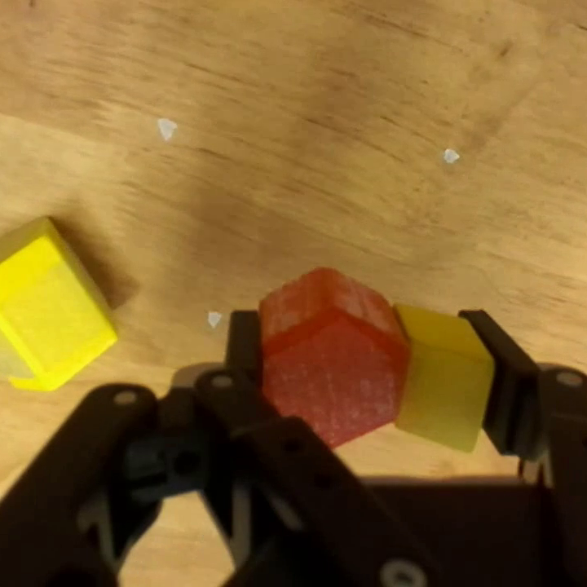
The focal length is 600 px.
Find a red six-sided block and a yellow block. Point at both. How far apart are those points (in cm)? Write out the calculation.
Red six-sided block: at (330, 328), depth ≈ 13.9 cm
Yellow block: at (22, 298), depth ≈ 17.1 cm
Gap in the image plane ≈ 8.4 cm
Depth gap = 17.1 - 13.9 = 3.2 cm
Straight-line distance = √(gap in the image plane² + depth gap²) = √(8.4² + 3.2²) = 9.0 cm
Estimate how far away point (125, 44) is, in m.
0.176
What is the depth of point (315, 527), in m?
0.076
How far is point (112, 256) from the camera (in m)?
0.205
